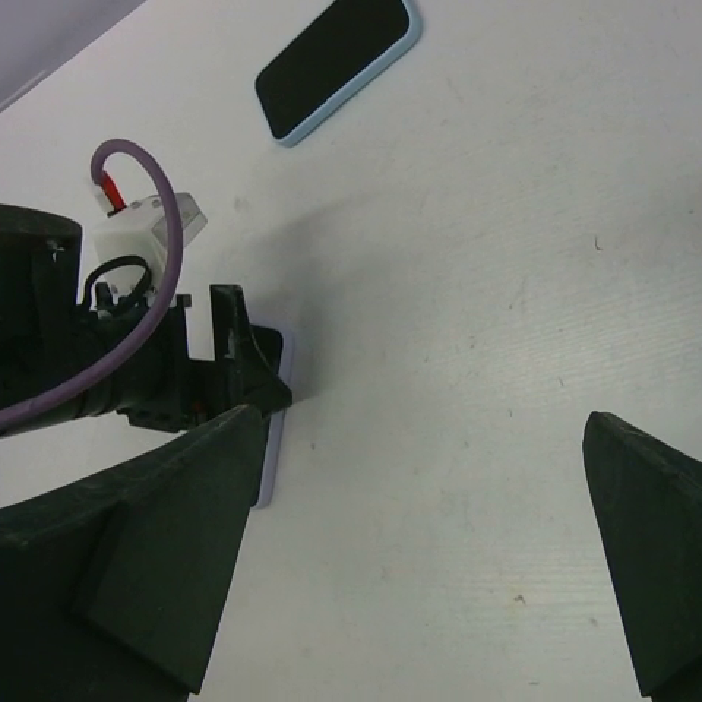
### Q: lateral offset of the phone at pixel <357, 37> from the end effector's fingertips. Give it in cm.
Left 5.5 centimeters

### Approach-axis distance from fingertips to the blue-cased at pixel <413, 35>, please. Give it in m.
0.358 meters

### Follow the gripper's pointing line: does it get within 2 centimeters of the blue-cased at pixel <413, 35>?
Nope

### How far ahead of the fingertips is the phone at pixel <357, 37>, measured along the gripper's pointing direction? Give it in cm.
37.9 centimeters

